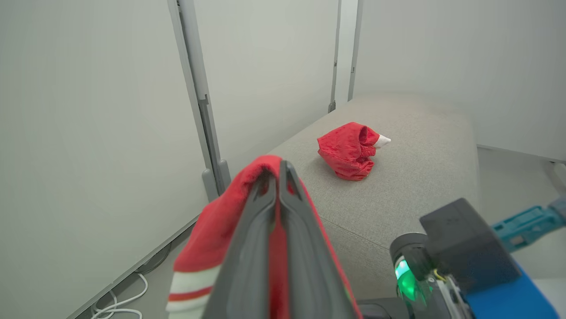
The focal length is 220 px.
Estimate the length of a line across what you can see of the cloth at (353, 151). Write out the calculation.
Physical size ≈ 12.4 cm
Edges: (327, 133), (373, 164)
Size in the image = √((373 − 327)² + (164 − 133)²) = 55 px
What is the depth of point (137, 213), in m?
0.611
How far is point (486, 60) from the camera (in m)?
1.026
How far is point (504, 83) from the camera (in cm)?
102.3
